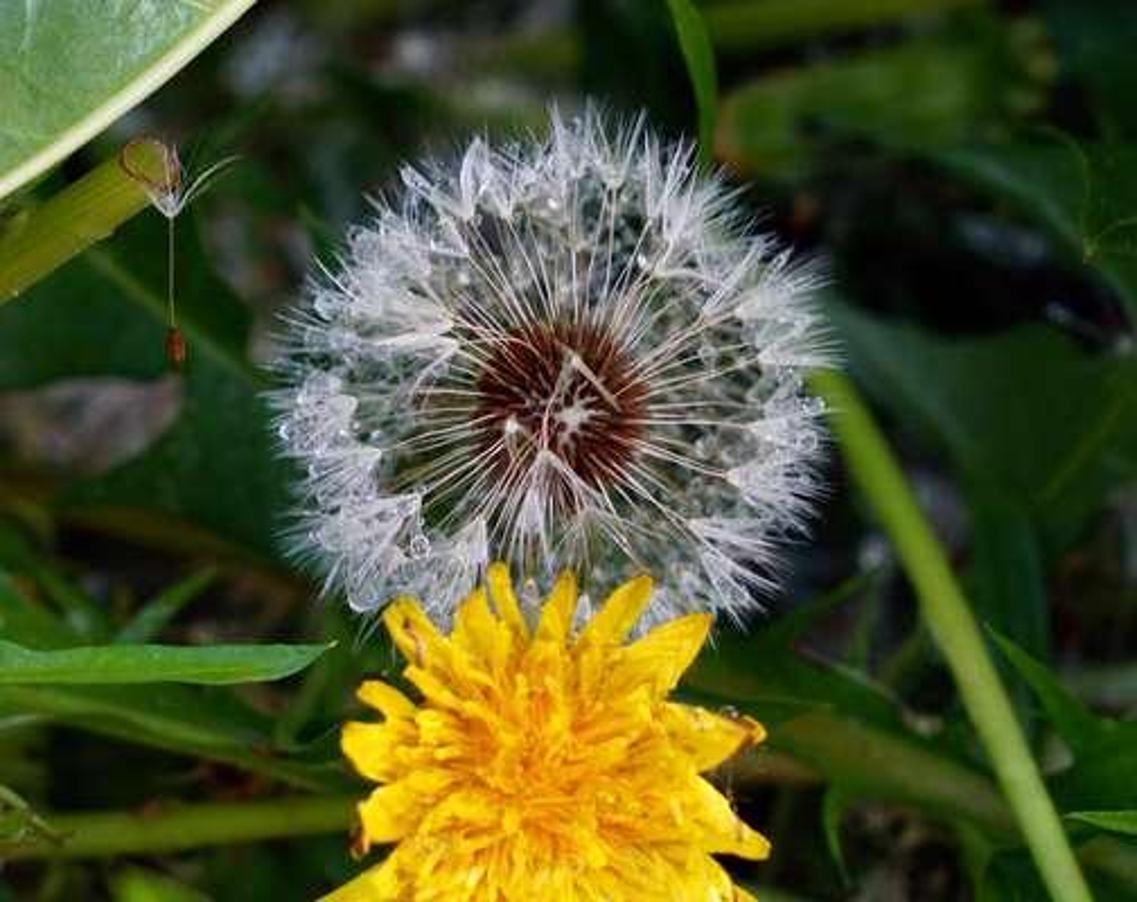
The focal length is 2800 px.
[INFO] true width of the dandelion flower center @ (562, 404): 1.4cm
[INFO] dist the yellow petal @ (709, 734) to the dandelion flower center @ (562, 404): 3.1cm
